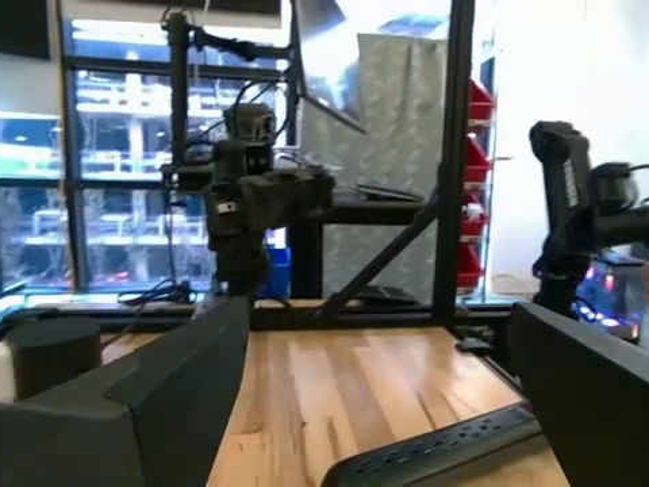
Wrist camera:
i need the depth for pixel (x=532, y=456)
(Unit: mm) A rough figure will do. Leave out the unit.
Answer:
429
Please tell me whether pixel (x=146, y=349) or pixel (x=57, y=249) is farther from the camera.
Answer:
pixel (x=57, y=249)
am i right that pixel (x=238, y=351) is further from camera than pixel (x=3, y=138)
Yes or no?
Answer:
no
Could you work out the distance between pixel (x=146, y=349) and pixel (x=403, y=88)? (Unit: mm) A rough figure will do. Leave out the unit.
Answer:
2760
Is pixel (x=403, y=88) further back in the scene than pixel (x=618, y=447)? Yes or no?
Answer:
yes
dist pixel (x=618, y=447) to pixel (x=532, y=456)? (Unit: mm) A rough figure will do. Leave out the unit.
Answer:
436
